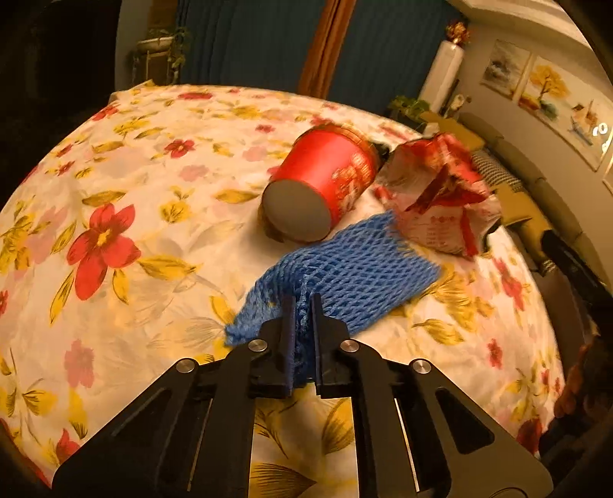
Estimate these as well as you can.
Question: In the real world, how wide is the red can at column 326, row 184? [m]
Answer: 0.056 meters.

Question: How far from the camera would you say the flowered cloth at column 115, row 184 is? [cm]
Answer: 16.0 centimeters.

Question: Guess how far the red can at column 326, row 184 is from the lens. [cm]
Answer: 13.9 centimeters.

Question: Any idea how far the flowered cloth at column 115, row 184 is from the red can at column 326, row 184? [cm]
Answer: 19.2 centimeters.

